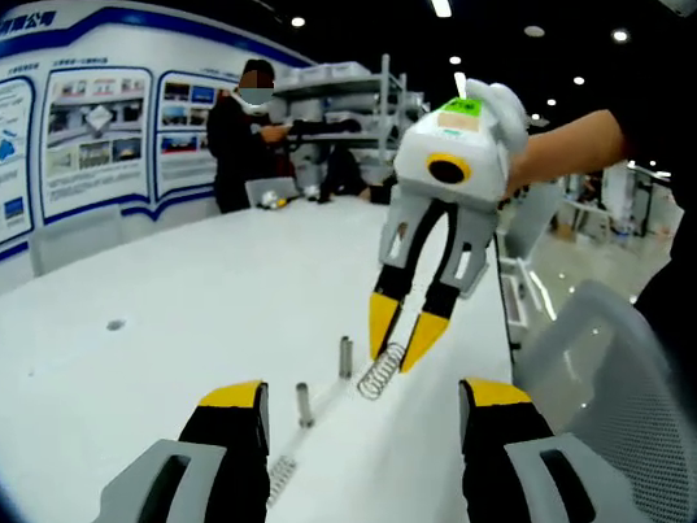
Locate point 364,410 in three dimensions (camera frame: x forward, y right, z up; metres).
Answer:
(0.268, 0.016, -0.162)

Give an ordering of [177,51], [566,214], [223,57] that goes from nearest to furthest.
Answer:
[177,51] < [223,57] < [566,214]

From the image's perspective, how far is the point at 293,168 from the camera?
2684 mm

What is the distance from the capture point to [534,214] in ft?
3.389

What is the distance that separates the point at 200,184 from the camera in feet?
7.176

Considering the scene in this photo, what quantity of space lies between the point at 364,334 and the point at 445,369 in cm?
13.4

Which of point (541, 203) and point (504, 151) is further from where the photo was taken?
point (541, 203)

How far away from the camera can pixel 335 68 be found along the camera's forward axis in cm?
219.3

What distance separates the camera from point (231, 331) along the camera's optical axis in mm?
392

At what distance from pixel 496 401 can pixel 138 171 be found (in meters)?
2.379

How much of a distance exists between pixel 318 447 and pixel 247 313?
28.0 centimetres

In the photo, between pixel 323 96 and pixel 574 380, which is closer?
pixel 574 380

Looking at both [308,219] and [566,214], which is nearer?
[308,219]

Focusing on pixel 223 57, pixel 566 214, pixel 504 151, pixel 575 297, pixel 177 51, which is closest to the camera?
pixel 504 151

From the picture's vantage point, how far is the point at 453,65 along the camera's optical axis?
3420 mm

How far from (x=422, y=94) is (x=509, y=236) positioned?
2.667 meters

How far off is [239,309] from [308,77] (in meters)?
2.729

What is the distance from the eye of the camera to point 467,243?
180 mm

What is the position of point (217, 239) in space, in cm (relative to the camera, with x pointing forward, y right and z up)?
(84.3, -43.7, 7.1)

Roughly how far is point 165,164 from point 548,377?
2.523 meters

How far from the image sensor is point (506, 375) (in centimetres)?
30.3

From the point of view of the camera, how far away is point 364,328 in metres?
0.419

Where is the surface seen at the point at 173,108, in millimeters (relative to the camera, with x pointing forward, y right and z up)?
(1672, -1461, 1243)
